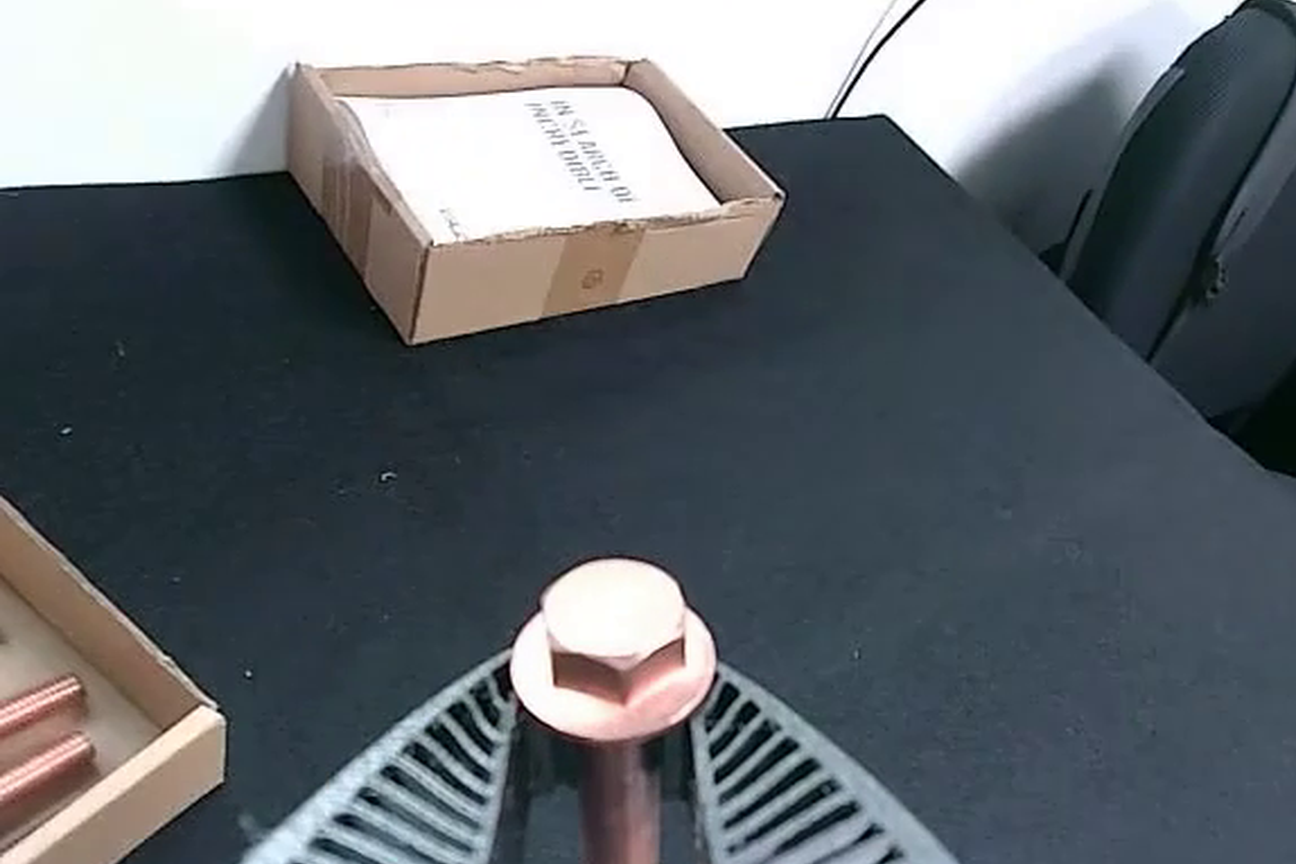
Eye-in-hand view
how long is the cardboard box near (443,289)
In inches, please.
The maximum extent of the cardboard box near (443,289) is roughly 8.4 in.
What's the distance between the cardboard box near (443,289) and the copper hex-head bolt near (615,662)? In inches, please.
The segment joining the cardboard box near (443,289) and the copper hex-head bolt near (615,662) has a length of 12.3 in.
